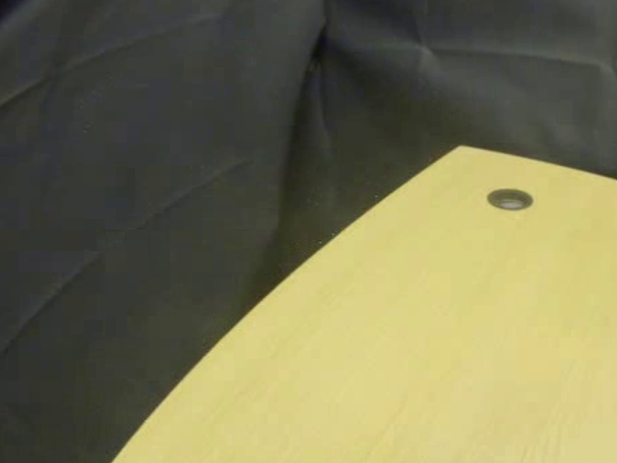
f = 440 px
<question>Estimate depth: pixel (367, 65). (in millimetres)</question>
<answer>918</answer>
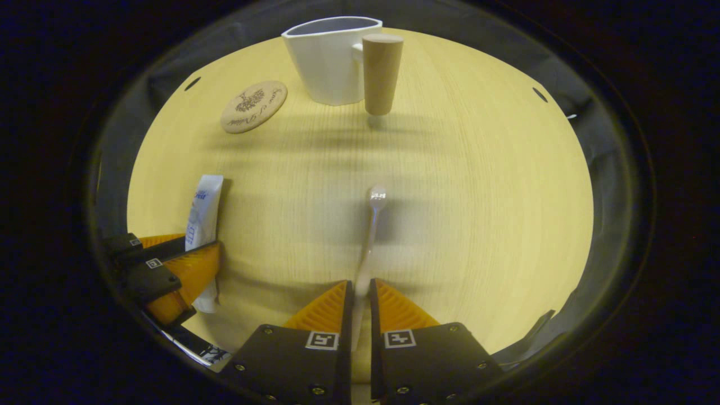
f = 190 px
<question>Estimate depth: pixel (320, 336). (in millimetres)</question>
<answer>63</answer>
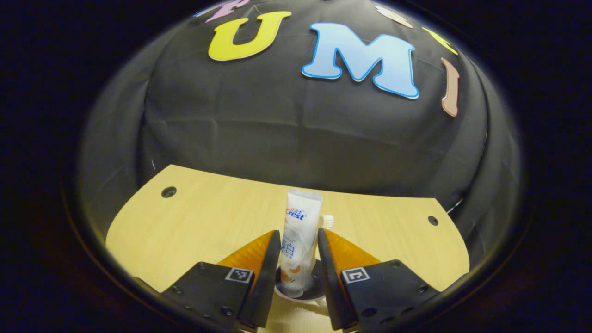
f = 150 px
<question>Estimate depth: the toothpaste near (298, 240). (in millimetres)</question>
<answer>112</answer>
